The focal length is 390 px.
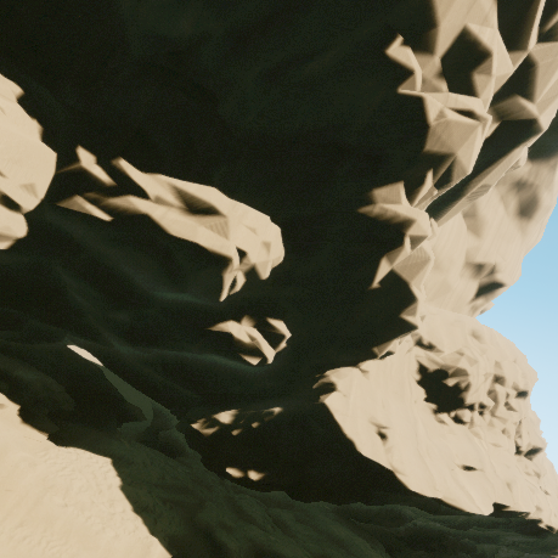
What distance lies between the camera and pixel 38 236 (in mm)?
11747

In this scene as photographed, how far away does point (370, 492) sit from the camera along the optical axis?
13.5 meters

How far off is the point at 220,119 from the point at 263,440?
39.7 feet

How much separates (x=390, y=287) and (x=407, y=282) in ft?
2.22

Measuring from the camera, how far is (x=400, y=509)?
22.0m

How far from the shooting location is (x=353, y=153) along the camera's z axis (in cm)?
1452

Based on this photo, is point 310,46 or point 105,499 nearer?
point 105,499

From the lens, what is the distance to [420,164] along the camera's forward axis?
1522 centimetres

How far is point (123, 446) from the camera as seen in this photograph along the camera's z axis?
16639mm

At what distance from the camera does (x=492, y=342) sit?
22.6 m

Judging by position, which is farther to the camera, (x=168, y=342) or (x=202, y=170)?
(x=168, y=342)

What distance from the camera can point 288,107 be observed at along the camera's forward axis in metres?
14.8

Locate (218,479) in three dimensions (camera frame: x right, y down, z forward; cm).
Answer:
(-319, 1049, 1935)

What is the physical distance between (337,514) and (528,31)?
77.2 ft

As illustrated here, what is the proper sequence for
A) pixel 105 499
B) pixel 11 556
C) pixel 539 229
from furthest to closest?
pixel 539 229, pixel 105 499, pixel 11 556

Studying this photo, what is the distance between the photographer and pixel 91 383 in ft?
60.9

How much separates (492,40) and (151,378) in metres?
19.8

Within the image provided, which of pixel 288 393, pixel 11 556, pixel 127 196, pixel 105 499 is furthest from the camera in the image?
pixel 288 393

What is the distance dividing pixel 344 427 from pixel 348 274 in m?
5.85

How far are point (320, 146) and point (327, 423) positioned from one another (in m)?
10.0

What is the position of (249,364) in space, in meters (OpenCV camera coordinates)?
(-1.22, 3.47, 15.43)

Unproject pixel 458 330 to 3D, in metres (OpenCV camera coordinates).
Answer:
(9.87, 2.94, 22.67)
